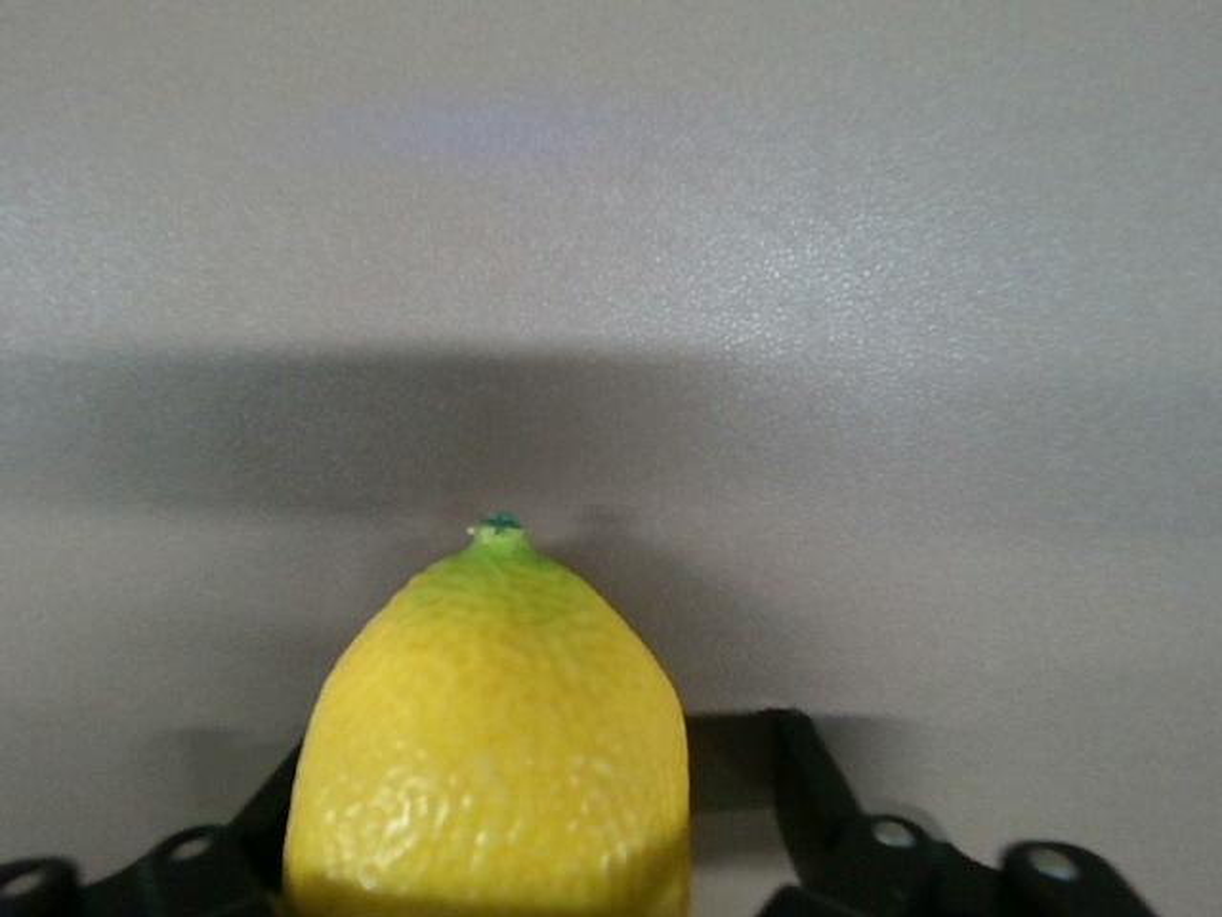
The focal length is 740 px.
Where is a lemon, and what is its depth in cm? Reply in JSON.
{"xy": [493, 763], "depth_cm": 9.1}
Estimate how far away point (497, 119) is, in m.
0.128
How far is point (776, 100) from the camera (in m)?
0.127
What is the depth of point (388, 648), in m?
0.102
